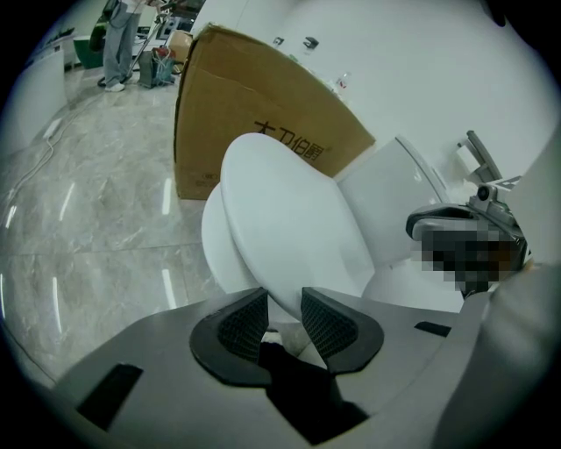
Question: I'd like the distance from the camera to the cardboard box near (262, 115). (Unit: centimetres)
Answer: 33.2 centimetres or so.

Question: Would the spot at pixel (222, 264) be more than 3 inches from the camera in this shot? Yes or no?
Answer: yes

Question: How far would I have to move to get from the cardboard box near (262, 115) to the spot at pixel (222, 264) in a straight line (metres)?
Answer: 0.417 metres or so.

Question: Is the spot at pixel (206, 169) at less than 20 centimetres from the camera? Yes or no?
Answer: no

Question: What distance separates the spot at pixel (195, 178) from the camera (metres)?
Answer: That's 0.453 metres.

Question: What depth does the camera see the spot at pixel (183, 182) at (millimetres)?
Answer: Approximately 447 millimetres.

